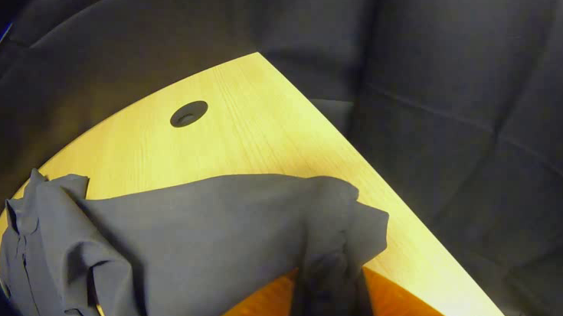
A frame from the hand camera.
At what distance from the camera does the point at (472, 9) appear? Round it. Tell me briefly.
Around 9 inches.
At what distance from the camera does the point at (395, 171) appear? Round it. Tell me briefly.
Around 21 inches.
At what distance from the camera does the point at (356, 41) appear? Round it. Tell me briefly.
Around 16 inches.
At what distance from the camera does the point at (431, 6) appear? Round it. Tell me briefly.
Around 10 inches.
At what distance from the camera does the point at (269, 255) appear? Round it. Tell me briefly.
Around 5 inches.
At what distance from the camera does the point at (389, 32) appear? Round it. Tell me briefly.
Around 13 inches.
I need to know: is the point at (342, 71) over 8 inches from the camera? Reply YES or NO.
YES
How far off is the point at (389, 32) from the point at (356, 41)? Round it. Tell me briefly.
Somewhere around 3 inches.
